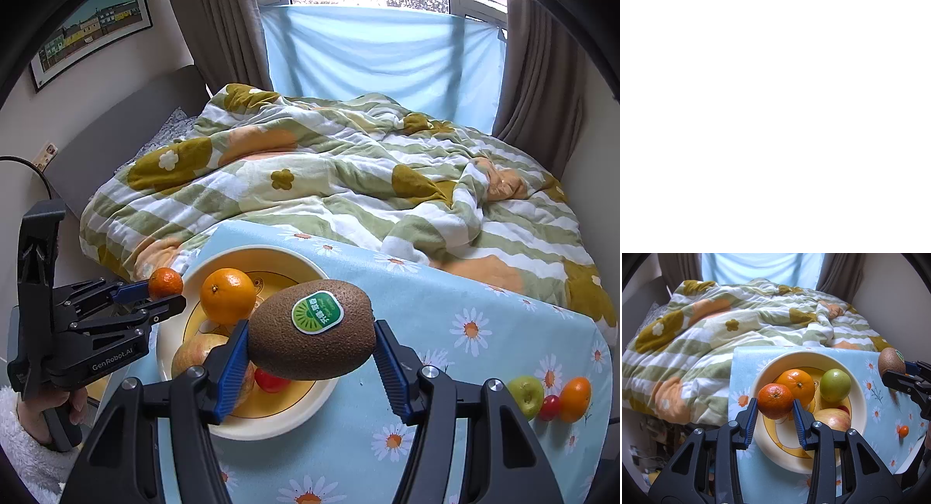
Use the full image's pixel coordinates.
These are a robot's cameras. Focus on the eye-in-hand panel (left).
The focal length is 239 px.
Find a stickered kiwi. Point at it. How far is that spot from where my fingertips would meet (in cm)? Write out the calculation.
Where the fingertips would meet: pixel (312, 330), depth ≈ 12.9 cm
Stickered kiwi: pixel (312, 335), depth ≈ 9.3 cm
Forward = object depth - fingertip depth = 9.3 - 12.9 = -3.6 cm
Right of the fingertips ≈ 0.0 cm
Down from the fingertips ≈ -0.8 cm
Straight-line distance = sqrt(forward^2 + right^2 + down^2) = sqrt((-3.6)^2 + 0.0^2 + (-0.8)^2) = 3.7 cm
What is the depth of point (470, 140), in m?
0.692
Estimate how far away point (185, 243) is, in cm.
60.5
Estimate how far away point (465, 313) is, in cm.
22.1
